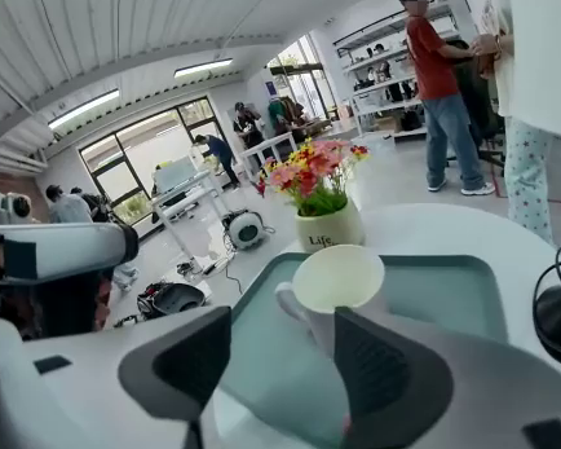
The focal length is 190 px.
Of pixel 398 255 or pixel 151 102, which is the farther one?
pixel 151 102

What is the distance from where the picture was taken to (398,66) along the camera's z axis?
6.679ft

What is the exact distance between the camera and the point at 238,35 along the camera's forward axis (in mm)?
2637

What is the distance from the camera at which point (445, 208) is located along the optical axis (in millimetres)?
313

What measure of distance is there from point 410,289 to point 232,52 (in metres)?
4.690

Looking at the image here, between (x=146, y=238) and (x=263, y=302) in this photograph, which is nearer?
(x=263, y=302)

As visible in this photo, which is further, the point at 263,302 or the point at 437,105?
the point at 437,105

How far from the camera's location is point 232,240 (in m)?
1.667

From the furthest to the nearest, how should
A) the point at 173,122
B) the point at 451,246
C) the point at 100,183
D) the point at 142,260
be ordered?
the point at 173,122 → the point at 100,183 → the point at 142,260 → the point at 451,246

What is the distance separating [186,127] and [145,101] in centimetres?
114.4

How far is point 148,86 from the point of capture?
2861 millimetres

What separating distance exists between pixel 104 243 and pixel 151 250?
11.795 feet

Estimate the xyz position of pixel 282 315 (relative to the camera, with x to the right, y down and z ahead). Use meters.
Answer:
(0.003, 0.128, 0.264)

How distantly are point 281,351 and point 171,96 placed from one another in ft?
17.098

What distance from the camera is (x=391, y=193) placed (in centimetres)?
171.2

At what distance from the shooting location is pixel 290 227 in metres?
1.931

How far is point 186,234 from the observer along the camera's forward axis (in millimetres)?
2936

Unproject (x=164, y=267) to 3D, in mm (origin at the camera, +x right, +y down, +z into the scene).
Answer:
(-1443, 549, 2221)

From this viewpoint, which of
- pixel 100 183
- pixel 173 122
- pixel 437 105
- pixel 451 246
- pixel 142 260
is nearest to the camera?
pixel 451 246

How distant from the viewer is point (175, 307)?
133.6cm

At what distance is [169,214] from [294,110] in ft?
15.092

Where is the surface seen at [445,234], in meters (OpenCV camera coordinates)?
(0.264, 0.020, 0.263)

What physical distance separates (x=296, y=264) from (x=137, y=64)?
3.493 metres
